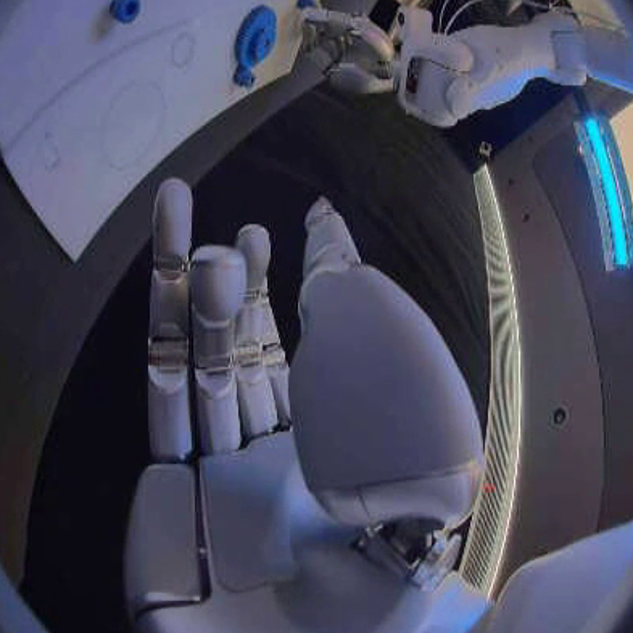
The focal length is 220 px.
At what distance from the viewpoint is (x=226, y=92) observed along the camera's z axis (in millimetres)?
184

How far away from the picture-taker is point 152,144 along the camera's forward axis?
0.136 m

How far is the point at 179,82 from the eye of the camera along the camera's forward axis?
119 mm

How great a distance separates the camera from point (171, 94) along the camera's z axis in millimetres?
120

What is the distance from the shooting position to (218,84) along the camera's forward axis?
16.4 centimetres
